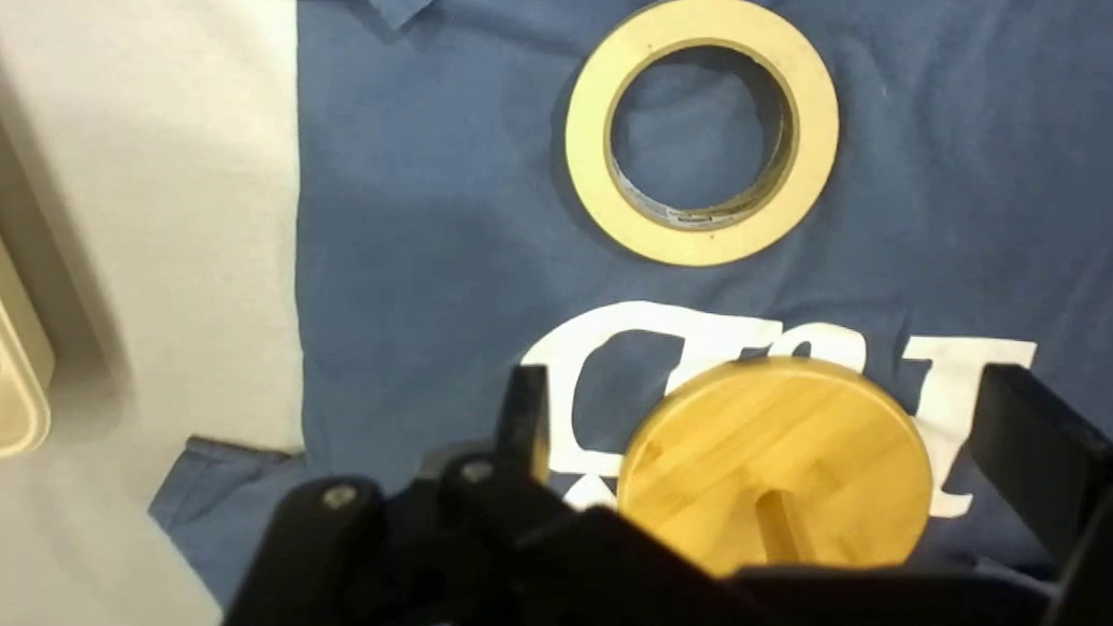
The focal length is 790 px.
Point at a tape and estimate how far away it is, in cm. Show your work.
Location: (724, 231)
Edge pixels: (566, 130), (838, 130)
Span in pixels = 838 − 566 = 272 px
Physical span ≈ 12.1 cm
Distance = focal length × physical span ÷ span in pixels = 790 × 12.1 ÷ 272 = 35.1 cm
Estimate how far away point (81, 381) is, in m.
0.424
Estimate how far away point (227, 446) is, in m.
0.437
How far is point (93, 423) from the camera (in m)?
0.434
